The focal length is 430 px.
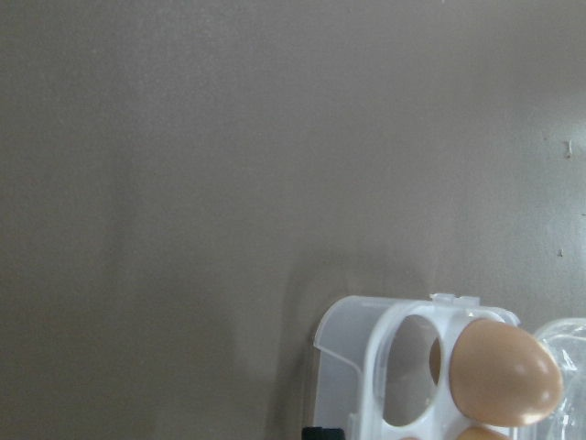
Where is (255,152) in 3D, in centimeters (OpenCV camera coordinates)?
(-1.5, -2.6, 16.1)

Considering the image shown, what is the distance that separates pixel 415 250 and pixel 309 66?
4.25 inches

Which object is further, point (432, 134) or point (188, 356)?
point (432, 134)

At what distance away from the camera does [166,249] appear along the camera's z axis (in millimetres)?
136

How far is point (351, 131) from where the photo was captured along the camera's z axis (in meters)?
0.197

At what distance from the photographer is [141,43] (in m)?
0.135

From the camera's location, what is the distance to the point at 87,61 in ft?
0.406

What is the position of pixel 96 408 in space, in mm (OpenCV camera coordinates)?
(-56, 52, 120)

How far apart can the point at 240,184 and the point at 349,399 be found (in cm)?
8.6

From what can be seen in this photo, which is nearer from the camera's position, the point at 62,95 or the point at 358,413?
the point at 62,95

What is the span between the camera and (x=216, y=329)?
146 mm

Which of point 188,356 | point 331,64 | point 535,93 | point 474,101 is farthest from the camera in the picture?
point 535,93

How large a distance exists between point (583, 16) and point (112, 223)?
533mm

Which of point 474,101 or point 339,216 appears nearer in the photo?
point 339,216

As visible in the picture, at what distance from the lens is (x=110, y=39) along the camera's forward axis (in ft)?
0.422

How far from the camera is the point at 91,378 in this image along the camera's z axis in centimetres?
11.9

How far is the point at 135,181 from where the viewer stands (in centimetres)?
13.1

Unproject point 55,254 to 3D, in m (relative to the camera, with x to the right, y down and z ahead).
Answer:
(-0.065, 0.009, 0.116)

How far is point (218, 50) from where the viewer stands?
153mm

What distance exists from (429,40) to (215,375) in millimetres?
214

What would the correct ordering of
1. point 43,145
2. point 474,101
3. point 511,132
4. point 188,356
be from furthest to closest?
point 511,132 > point 474,101 > point 188,356 > point 43,145

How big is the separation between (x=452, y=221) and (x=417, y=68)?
0.090 metres

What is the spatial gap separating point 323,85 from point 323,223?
60 millimetres
